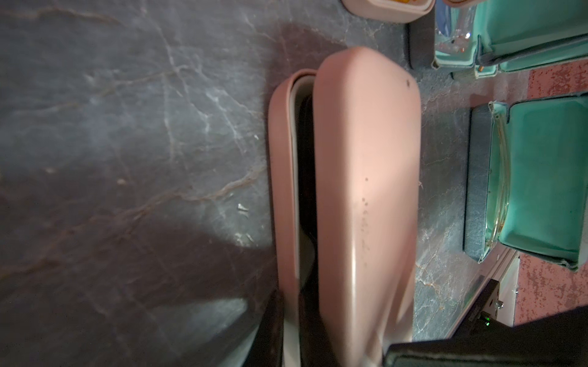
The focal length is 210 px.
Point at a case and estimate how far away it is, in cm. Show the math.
Location: (527, 164)
Endpoints: (526, 100), (526, 252)
Size in the image = 252 - 100 = 152 px
Physical size: about 16.6 cm
Depth = focal length * physical size / size in the image = 210 * 16.6 / 152 = 22.9 cm
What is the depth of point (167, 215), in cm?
7.1
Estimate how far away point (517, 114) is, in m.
0.24
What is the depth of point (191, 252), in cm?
7.6
